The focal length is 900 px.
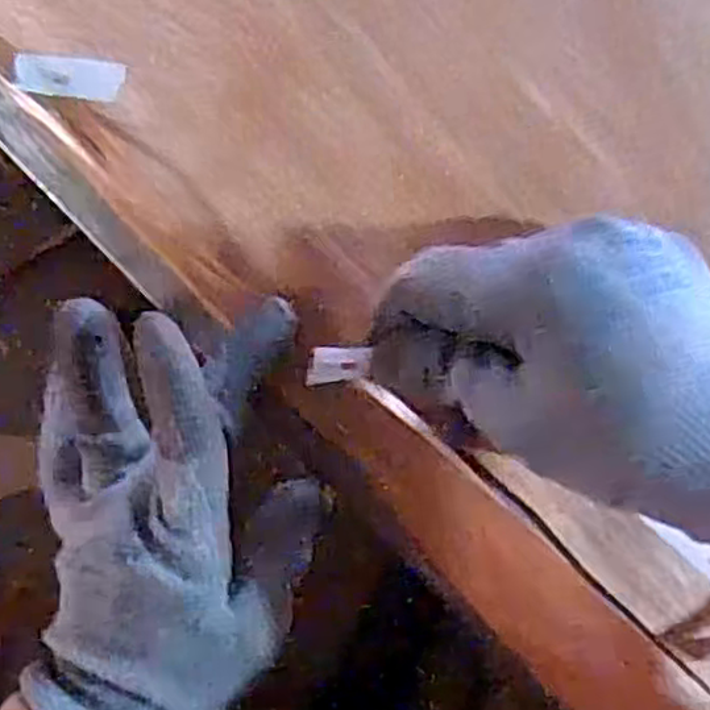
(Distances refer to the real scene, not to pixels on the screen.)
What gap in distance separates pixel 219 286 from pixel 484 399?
4.31 inches

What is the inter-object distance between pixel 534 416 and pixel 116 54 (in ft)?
0.615

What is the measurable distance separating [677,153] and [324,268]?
127mm

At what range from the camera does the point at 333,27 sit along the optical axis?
30.3 cm

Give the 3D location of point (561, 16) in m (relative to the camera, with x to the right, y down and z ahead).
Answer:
(0.070, -0.115, 0.308)

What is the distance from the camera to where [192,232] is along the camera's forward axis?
31.9 centimetres

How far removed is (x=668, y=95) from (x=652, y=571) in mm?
169

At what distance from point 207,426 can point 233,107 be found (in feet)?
0.361

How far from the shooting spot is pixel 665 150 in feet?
1.026

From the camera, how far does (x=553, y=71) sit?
1.014ft

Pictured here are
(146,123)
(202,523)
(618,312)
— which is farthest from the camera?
(146,123)

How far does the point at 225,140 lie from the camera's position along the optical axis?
0.310 m

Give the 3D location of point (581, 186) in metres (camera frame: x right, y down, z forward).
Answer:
(0.078, -0.058, 0.312)

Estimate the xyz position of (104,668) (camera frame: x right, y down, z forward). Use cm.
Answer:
(-8.1, 10.1, 28.8)

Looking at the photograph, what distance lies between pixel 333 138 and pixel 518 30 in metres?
0.072

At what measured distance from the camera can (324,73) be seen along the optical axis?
0.304 m

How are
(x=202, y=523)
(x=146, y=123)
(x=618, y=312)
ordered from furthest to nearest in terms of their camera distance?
(x=146, y=123), (x=202, y=523), (x=618, y=312)

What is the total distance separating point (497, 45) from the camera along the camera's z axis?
307mm

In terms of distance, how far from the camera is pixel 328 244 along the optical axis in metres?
0.312

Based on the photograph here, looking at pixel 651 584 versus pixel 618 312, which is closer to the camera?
pixel 618 312

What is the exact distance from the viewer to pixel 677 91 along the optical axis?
0.312 m

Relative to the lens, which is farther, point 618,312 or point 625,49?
point 625,49

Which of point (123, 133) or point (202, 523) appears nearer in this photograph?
point (202, 523)
